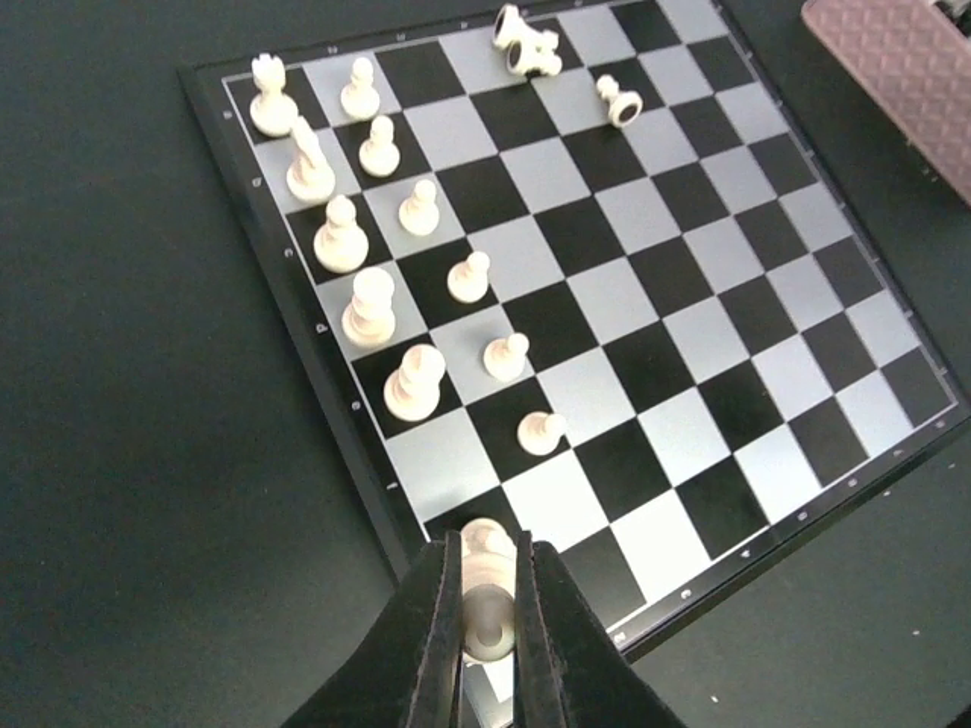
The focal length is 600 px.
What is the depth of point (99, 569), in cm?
19.1
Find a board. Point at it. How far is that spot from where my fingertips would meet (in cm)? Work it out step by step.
Where the fingertips would meet: pixel (491, 573), depth ≈ 9.6 cm
Board: pixel (744, 372), depth ≈ 25.6 cm
Forward = object depth − fingertip depth = 25.6 − 9.6 = 16.0 cm
Right of the fingertips ≈ 11.0 cm
Down from the fingertips ≈ -3.1 cm
Distance = √(forward² + right² + down²) = √(16.0² + 11.0² + (-3.1)²) = 19.7 cm
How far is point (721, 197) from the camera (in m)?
0.280
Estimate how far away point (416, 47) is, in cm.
26.2
